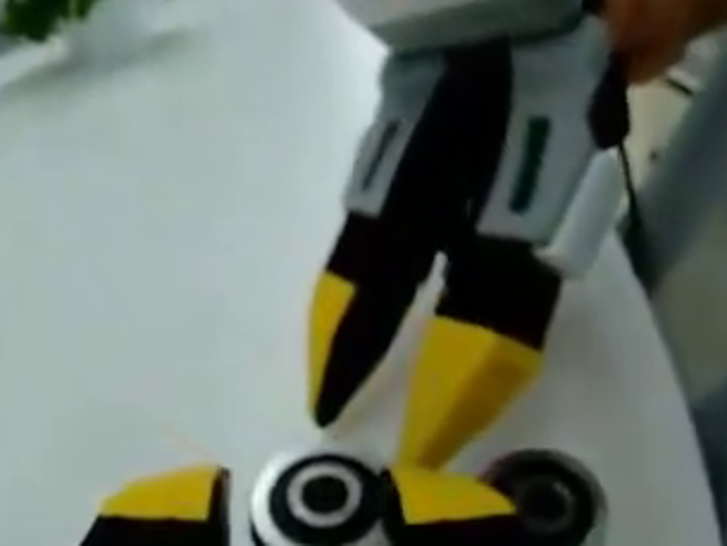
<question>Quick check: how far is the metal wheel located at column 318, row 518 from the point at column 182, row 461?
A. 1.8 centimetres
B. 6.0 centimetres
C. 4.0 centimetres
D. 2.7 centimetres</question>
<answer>B. 6.0 centimetres</answer>
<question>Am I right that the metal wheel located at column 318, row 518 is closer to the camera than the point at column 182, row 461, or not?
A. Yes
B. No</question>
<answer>A. Yes</answer>
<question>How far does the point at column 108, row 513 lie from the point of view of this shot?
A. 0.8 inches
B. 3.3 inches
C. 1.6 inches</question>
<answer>B. 3.3 inches</answer>
